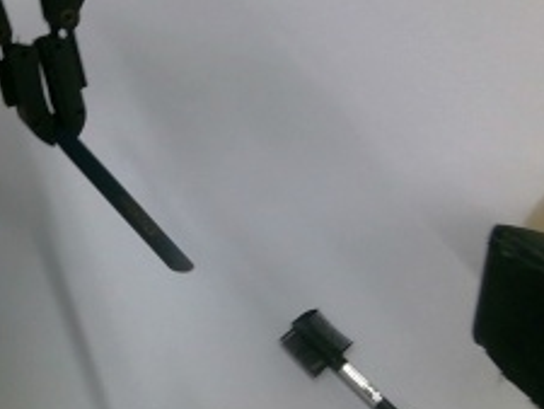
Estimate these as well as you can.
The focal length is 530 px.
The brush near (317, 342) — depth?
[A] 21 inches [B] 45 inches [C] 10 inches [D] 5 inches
[C]
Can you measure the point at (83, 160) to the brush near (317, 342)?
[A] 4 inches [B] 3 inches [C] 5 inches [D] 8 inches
[C]
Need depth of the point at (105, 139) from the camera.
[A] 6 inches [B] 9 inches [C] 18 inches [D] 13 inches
[D]
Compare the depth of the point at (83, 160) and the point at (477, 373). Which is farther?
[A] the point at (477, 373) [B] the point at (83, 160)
[A]
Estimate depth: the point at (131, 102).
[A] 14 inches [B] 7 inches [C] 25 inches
[A]
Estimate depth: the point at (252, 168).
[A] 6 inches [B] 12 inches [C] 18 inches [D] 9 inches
[B]
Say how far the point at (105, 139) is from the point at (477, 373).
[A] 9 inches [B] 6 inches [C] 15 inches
[A]
